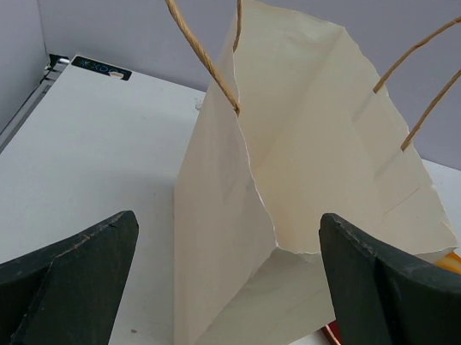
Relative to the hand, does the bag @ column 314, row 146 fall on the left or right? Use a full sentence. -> In this image, the bag sits on the gripper's right.
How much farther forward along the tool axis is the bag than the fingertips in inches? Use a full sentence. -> In the gripper's forward direction, the gap from the tips to the bag measures 7.3 in.
